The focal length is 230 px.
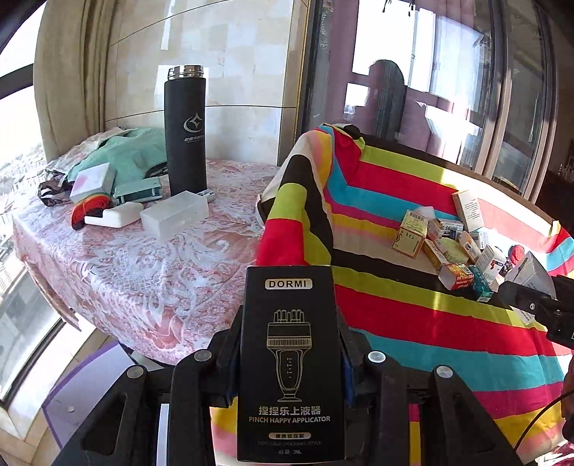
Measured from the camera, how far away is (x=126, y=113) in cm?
53.5

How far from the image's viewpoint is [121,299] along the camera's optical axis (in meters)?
0.17

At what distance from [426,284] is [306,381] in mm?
326

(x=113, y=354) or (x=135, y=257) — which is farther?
(x=113, y=354)

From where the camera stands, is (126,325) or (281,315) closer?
(281,315)

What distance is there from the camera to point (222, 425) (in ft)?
0.46

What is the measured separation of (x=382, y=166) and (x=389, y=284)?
1.000 ft

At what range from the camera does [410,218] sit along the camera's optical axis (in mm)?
393

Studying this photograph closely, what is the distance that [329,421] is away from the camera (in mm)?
59

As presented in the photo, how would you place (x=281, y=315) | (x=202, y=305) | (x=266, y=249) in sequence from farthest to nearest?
(x=266, y=249) > (x=202, y=305) > (x=281, y=315)

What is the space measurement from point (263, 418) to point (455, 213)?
23.30 inches

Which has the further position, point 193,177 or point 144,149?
point 144,149

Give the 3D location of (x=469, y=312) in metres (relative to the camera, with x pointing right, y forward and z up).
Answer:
(0.283, 0.266, -0.117)

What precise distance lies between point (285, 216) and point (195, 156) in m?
0.19

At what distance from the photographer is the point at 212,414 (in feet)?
0.47

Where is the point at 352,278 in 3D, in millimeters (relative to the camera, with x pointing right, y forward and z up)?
(91, 313, -63)

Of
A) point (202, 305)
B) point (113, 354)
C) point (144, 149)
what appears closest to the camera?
point (202, 305)

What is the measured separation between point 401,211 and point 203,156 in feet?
1.40

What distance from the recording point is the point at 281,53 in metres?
0.38

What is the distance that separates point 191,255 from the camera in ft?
0.75

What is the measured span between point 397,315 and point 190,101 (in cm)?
39.7

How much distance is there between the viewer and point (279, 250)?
0.21m

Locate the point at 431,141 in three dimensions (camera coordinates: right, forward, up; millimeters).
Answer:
(449, 596, 299)
